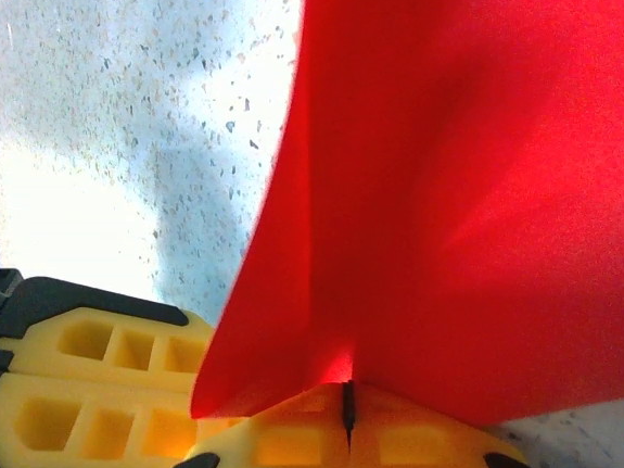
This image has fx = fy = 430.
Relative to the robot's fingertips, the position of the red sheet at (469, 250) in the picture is higher.
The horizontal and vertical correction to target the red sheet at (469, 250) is 0.7 inches to the right and 1.7 inches up.
